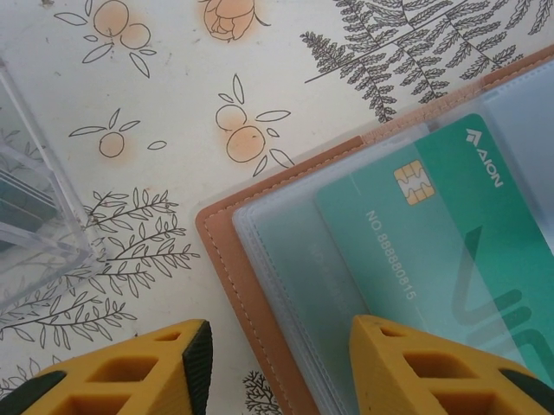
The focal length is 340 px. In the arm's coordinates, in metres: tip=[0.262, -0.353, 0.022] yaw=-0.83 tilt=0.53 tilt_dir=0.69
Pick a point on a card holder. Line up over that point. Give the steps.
Card holder: at (295, 319)
Where the gripper would land: (279, 327)
Gap right in the picture ≈ 0.005 m
Gap up in the picture ≈ 0.002 m
Picture right, in the arm's axes = (cos(yaw), sin(yaw)) = (cos(-0.83), sin(-0.83)) = (0.675, -0.738)
Picture up, in the arm's axes = (-sin(yaw), cos(yaw)) = (0.738, 0.675)
Move = gap right * picture right + gap up * picture up = 0.005 * (0.675, -0.738) + 0.002 * (0.738, 0.675) = (0.005, -0.002) m
Goal = tip + move = (0.262, -0.353) + (0.005, -0.002) = (0.267, -0.355) m
Length of the move = sqrt(0.005^2 + (-0.002)^2) = 0.005 m
Already lined up (within 0.02 m)? 0.005 < 0.02, so yes
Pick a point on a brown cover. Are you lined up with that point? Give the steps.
Brown cover: at (214, 220)
Where the gripper would land: (279, 327)
Gap right in the picture ≈ -0.020 m
Gap up in the picture ≈ 0.032 m
Picture right, in the arm's axes = (cos(yaw), sin(yaw)) = (cos(-0.83), sin(-0.83)) = (0.675, -0.738)
Picture up, in the arm's axes = (-sin(yaw), cos(yaw)) = (0.738, 0.675)
Move = gap right * picture right + gap up * picture up = -0.020 * (0.675, -0.738) + 0.032 * (0.738, 0.675) = (0.010, 0.036) m
Goal = tip + move = (0.262, -0.353) + (0.010, 0.036) = (0.272, -0.317) m
Length of the move = sqrt(0.010^2 + 0.036^2) = 0.037 m
Lined up (within 0.02 m)? 0.037 >= 0.02, so no
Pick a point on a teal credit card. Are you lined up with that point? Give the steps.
Teal credit card: at (447, 254)
Where the gripper would land: (279, 327)
Gap right in the picture ≈ 0.049 m
Gap up in the picture ≈ 0.021 m
Picture right, in the arm's axes = (cos(yaw), sin(yaw)) = (cos(-0.83), sin(-0.83)) = (0.675, -0.738)
Picture up, in the arm's axes = (-sin(yaw), cos(yaw)) = (0.738, 0.675)
Move = gap right * picture right + gap up * picture up = 0.049 * (0.675, -0.738) + 0.021 * (0.738, 0.675) = (0.049, -0.022) m
Goal = tip + move = (0.262, -0.353) + (0.049, -0.022) = (0.311, -0.375) m
Length of the move = sqrt(0.049^2 + (-0.022)^2) = 0.054 m
Lined up (within 0.02 m)? 0.054 >= 0.02, so no
